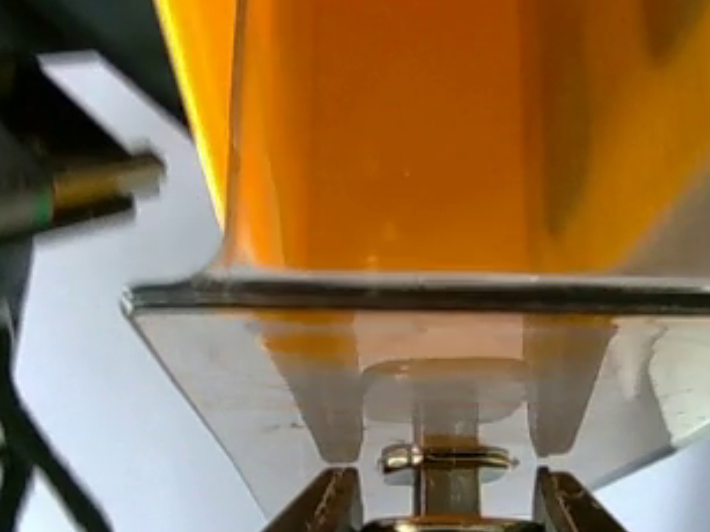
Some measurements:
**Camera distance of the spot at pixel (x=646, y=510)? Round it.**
52 centimeters.

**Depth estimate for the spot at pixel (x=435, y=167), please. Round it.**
Maybe 10 centimeters.

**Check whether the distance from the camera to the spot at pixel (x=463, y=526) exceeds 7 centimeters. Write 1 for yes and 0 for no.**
1

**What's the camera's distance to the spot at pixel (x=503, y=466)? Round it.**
Estimated at 14 centimeters.

